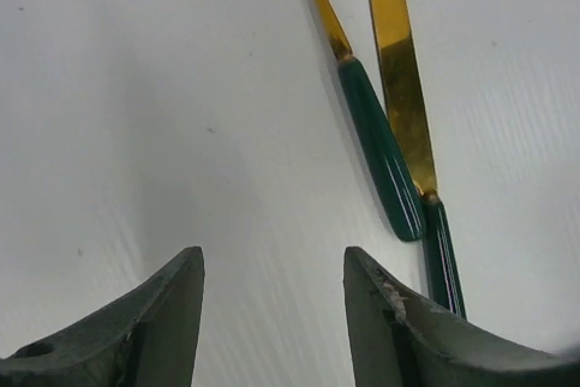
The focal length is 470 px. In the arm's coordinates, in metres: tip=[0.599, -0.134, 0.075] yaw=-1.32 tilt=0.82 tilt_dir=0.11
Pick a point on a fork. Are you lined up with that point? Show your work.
Fork: at (363, 112)
Where the gripper would land if it went straight down: (254, 232)
Offset right in the picture ≈ 0.045 m
Offset up in the picture ≈ 0.050 m
Picture right, in the arm's axes = (cos(yaw), sin(yaw)) = (cos(-1.32), sin(-1.32)) = (0.248, -0.969)
Picture up, in the arm's axes = (-sin(yaw), cos(yaw)) = (0.969, 0.248)
Move = offset right × picture right + offset up × picture up = 0.045 × (0.248, -0.969) + 0.050 × (0.969, 0.248) = (0.060, -0.031) m
Target = tip + move = (0.599, -0.134) + (0.060, -0.031) = (0.659, -0.165) m
Distance to move = √(0.060² + (-0.031)²) = 0.068 m
Lined up (within 0.02 m)? 0.068 ≥ 0.02, so no
